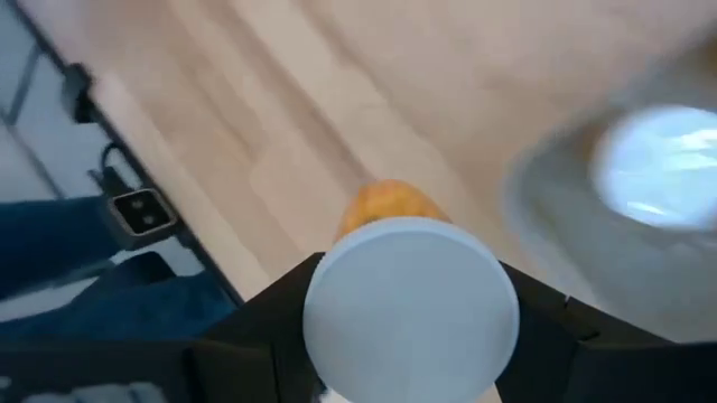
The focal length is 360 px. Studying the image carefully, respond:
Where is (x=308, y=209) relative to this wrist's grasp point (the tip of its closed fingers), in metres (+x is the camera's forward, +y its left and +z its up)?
(0.181, 0.052, 0.013)

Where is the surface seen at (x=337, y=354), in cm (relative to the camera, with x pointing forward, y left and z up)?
(7.5, 0.5, -3.1)

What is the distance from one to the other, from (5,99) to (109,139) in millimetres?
2220

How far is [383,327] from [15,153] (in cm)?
268.1

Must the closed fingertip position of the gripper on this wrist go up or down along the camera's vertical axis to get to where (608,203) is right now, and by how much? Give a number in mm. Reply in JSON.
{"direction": "up", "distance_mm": 19}

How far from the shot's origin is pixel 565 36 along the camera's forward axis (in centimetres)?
19.3

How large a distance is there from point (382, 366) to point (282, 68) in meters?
0.243

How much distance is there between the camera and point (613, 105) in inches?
7.56

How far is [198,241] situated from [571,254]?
1.038 feet

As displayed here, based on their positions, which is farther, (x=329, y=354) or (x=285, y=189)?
(x=285, y=189)

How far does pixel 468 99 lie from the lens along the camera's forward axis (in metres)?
0.221

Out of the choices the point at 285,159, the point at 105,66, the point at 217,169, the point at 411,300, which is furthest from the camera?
the point at 105,66

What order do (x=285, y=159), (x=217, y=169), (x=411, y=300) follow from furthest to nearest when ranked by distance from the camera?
(x=217, y=169) > (x=285, y=159) > (x=411, y=300)

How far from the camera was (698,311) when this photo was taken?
0.646 ft

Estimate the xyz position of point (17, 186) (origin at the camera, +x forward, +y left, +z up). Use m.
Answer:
(2.025, 1.936, 0.097)

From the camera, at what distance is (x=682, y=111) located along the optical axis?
129 millimetres

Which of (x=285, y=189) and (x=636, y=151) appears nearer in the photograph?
(x=636, y=151)

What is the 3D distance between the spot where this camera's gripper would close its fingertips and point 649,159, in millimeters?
111

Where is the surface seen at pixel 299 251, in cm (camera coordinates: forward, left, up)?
(30.5, 5.1, -4.0)

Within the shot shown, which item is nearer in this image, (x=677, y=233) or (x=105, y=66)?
(x=677, y=233)

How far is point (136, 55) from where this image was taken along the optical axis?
32.5 centimetres

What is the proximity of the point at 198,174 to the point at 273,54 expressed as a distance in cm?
13.4

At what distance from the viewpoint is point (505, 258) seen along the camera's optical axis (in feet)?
0.775

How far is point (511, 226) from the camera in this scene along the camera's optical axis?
230 mm

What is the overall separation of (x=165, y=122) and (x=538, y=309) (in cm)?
35.1

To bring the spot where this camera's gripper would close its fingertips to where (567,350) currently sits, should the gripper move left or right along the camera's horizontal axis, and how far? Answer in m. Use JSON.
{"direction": "right", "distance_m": 0.024}

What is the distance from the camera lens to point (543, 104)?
8.09 inches
